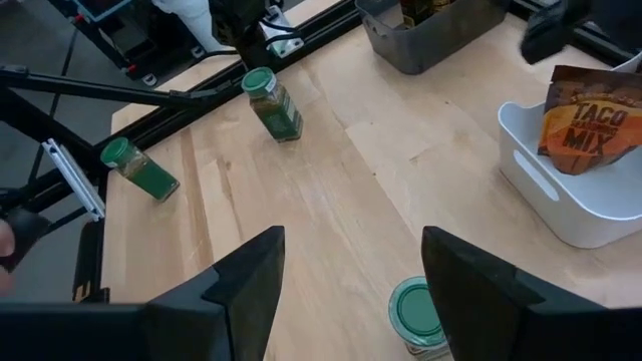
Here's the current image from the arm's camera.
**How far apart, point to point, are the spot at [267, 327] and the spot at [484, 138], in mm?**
373 mm

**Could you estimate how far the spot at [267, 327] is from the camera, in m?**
It's 0.085 m away.

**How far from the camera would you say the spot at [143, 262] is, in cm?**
Maybe 46.3 cm.

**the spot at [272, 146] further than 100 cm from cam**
no

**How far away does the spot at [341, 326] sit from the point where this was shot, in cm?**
The depth is 32.7 cm.

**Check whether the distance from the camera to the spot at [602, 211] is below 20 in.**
yes

